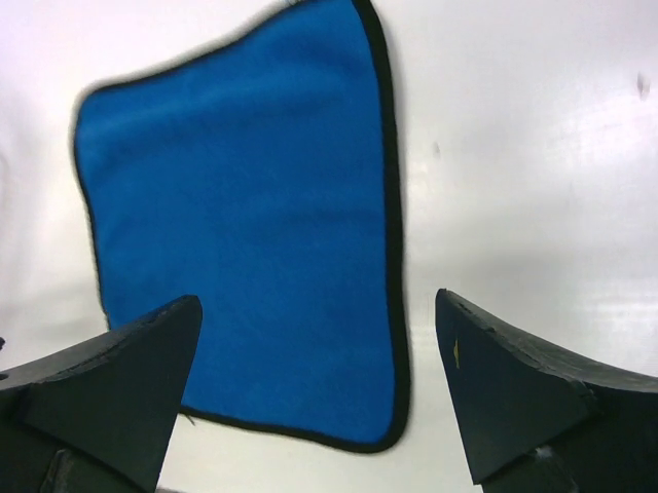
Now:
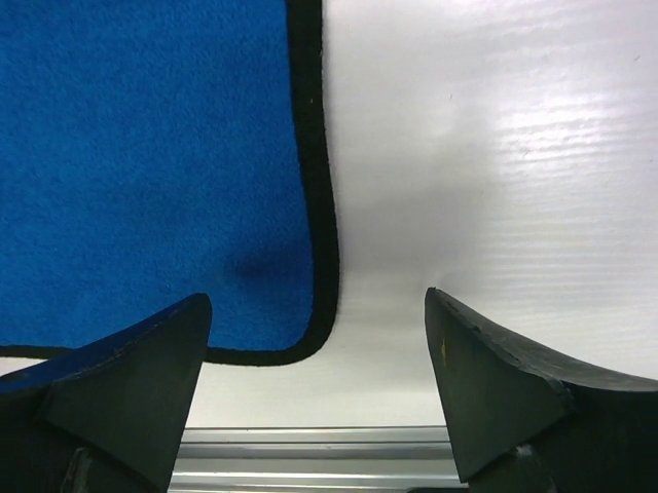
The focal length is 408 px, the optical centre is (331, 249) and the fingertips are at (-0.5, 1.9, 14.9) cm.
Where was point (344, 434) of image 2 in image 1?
out of view
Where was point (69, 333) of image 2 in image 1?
[241, 407]
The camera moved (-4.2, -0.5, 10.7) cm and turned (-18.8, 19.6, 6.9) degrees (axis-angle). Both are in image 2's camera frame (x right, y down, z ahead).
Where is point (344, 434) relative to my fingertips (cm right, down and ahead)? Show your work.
Same point in image 1: out of view, so can't triangulate
Depth ≈ 20.8 cm
Right of the camera = (x - centre x) * depth / focal length = (344 - 331) * 20.8 / 408 = 0.7 cm
Down from the camera = (y - centre y) * depth / focal length = (434 - 249) * 20.8 / 408 = 9.4 cm
Offset = (right, down, depth) - fingertips = (0.7, 9.4, 20.8) - (-0.5, 1.9, 14.9) = (1.2, 7.5, 5.9) cm
Between the fingers? no
